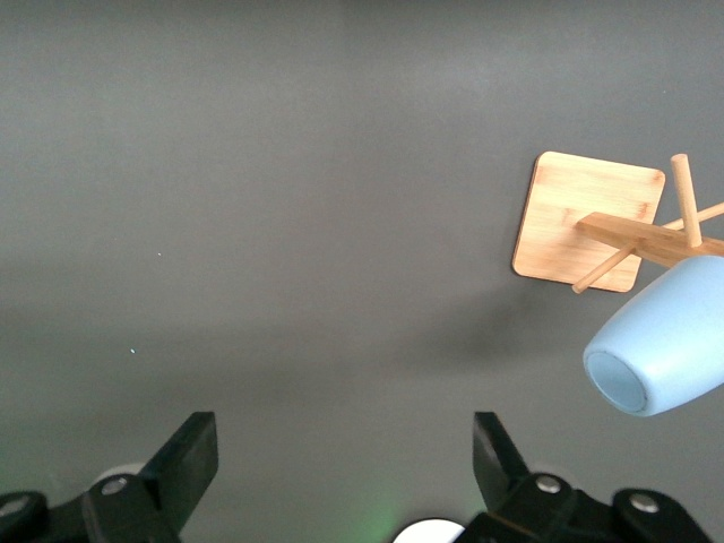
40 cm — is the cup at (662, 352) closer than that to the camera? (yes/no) yes
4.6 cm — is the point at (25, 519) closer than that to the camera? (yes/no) no
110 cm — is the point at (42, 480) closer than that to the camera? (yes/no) yes
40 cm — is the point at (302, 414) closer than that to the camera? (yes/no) no
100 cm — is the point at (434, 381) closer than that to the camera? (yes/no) yes
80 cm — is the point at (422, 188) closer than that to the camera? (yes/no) yes
